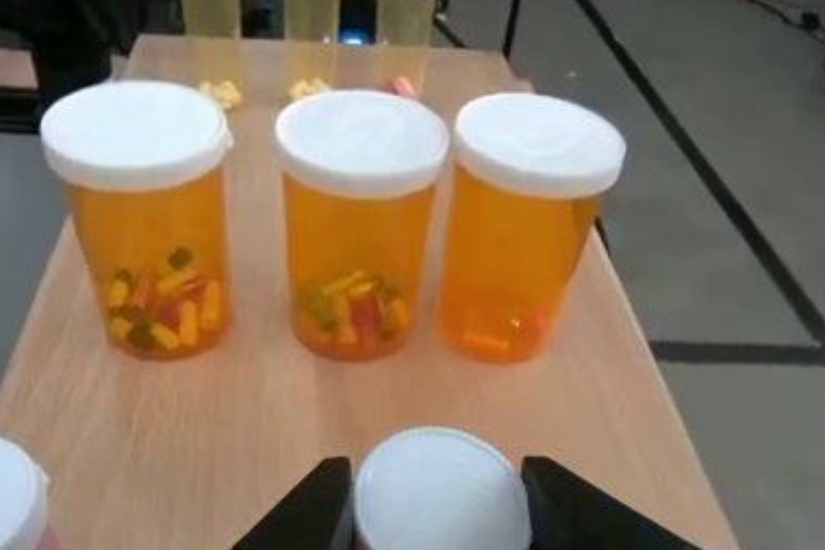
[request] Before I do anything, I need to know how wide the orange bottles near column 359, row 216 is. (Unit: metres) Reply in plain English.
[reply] Best guess: 0.039 m.
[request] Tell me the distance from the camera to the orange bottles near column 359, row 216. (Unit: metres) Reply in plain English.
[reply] 0.184 m.
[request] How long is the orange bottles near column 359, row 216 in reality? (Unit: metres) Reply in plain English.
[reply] I'd guess 0.078 m.
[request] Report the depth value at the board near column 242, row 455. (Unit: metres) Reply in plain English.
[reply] Estimated at 0.193 m.
